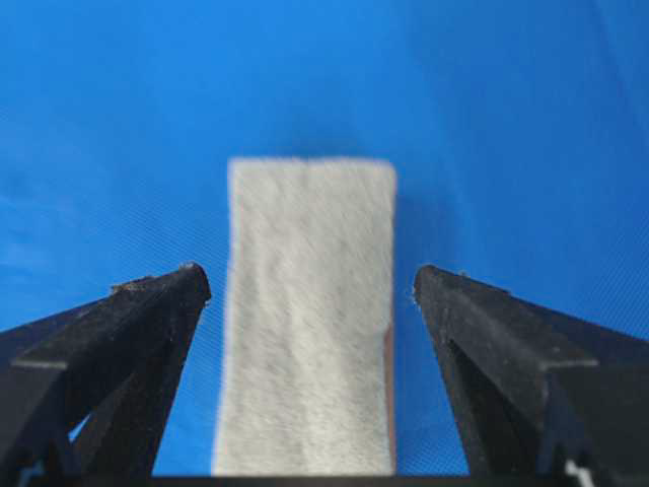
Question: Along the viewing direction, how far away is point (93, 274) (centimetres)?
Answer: roughly 25.4 cm

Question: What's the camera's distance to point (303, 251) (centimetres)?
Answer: roughly 22.3 cm

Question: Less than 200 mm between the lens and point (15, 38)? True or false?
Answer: false

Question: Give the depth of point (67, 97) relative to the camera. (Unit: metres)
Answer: roughly 0.272 m

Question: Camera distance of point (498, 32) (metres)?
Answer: roughly 0.261 m

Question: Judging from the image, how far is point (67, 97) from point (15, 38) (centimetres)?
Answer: roughly 3.9 cm

